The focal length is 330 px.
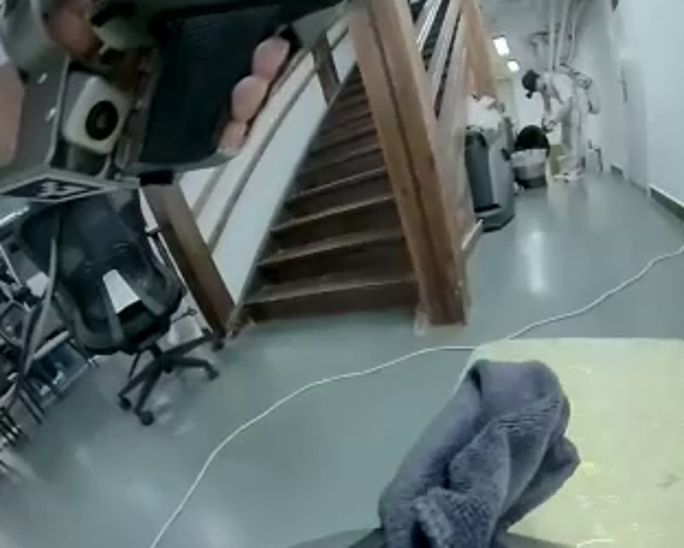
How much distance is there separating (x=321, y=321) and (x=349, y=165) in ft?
3.702

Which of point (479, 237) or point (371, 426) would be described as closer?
point (371, 426)

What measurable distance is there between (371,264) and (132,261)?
109.7 centimetres

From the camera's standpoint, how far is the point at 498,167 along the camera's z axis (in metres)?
2.226

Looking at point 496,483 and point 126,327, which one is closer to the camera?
point 496,483

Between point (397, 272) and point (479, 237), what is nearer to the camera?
point (397, 272)

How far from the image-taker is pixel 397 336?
4.209 feet

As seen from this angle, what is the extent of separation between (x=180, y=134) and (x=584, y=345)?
339 mm

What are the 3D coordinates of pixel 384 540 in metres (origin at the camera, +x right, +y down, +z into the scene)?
(0.008, 0.073, 0.073)

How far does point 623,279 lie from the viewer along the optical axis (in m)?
1.087

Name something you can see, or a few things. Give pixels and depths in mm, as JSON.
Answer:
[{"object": "seat", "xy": [680, 448], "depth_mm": 117}, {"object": "wooden staircase", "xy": [367, 143], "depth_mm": 2339}, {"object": "cloth", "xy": [470, 481], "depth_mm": 74}]

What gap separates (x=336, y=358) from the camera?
128.8cm

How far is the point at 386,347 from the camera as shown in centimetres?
123.2

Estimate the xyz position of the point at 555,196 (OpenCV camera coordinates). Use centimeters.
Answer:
(188.9, -82.3, 271.7)

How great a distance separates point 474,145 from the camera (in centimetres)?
208.4

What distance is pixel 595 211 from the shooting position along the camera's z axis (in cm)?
199.8

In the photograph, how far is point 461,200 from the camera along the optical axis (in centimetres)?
184.8

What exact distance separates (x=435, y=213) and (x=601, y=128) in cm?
350.4
